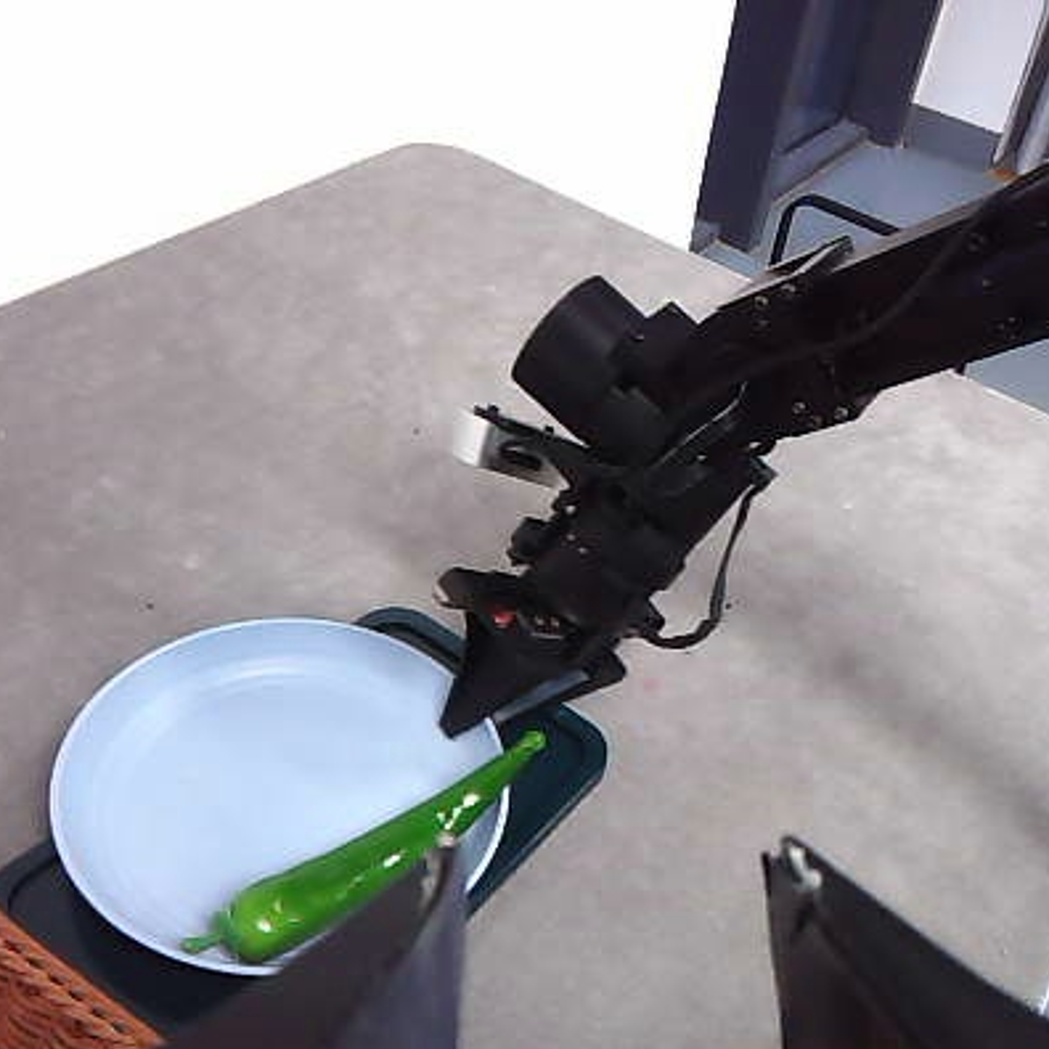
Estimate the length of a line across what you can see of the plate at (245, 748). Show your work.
Physical size ≈ 20.1 cm
Edge pixels: (101, 915), (388, 636)
Apparent size = √((388 - 101)² + (915 - 636)²) = 400 px
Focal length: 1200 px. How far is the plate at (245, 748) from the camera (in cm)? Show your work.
Distance from the camera = focal length · physical size / apparent size = 1200 · 20.1 / 400 = 60.3 cm
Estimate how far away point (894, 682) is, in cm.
70.9
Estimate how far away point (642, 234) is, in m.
1.058
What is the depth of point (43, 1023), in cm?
43.3
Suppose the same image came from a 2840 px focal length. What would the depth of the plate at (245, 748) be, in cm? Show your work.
Distance from the camera = focal length · physical size / apparent size = 2840 · 20.1 / 400 = 142.7 cm
